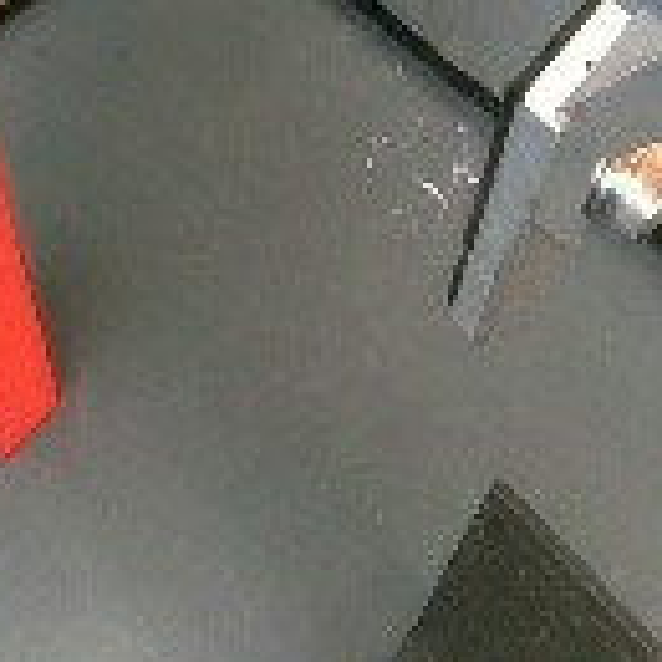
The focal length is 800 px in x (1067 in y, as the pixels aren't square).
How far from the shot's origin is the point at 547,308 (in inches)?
11.42

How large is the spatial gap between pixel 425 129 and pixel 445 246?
0.146 feet

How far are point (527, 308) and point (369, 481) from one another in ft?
0.26

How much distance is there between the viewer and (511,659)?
0.716 feet

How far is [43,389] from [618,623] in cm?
16.8

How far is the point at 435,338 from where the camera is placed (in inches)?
11.04

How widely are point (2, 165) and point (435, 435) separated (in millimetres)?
178

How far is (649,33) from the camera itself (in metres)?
0.10

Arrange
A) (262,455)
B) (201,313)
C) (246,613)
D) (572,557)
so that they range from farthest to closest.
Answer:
1. (201,313)
2. (262,455)
3. (246,613)
4. (572,557)

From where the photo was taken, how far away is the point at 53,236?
0.28 metres

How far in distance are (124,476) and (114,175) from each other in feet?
0.31

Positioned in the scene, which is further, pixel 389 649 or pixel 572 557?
pixel 389 649

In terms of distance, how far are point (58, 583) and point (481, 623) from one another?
120 millimetres

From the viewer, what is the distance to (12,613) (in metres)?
0.23

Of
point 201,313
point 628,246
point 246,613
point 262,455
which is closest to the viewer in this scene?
point 246,613

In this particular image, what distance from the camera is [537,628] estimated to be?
0.21 meters

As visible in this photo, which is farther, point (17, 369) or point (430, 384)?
point (430, 384)

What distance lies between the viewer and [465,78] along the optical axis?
0.34 metres

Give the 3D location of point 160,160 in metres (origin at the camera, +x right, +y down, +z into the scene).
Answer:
(-0.066, -0.050, 0.303)

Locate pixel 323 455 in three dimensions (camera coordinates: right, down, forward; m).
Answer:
(-0.003, 0.029, 0.257)

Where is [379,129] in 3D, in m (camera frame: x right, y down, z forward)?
(0.019, -0.061, 0.320)

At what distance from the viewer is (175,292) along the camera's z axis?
0.911ft

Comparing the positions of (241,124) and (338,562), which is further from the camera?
(241,124)
